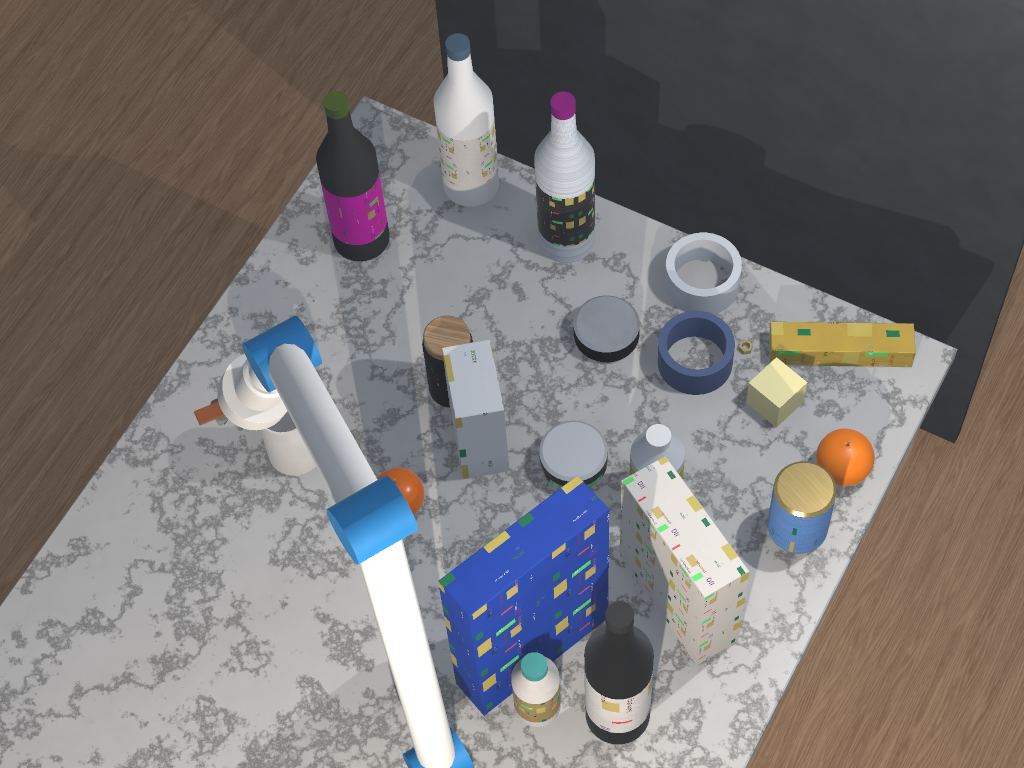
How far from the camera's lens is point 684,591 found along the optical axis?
2.249m

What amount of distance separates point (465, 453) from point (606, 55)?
68.9cm

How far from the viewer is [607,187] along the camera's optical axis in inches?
121.71

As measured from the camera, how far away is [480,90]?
2.523m

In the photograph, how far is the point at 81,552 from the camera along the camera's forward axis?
8.101 feet

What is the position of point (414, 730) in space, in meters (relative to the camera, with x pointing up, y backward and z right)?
(-0.360, -2.075, -0.101)

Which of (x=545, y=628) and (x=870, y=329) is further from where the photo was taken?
(x=870, y=329)

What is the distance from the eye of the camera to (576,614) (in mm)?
2309

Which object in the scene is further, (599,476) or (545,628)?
(599,476)

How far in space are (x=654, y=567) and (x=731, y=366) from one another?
1.129 ft

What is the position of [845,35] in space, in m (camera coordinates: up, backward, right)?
(0.440, -2.517, 0.421)

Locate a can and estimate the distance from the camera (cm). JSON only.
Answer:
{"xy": [801, 507], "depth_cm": 234.0}

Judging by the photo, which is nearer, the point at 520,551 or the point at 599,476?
the point at 520,551

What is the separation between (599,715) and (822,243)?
3.118 feet

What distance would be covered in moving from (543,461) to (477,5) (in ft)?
2.497

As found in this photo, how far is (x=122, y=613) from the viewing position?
2.427m

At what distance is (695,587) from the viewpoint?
219.9cm

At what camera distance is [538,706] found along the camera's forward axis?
2276mm
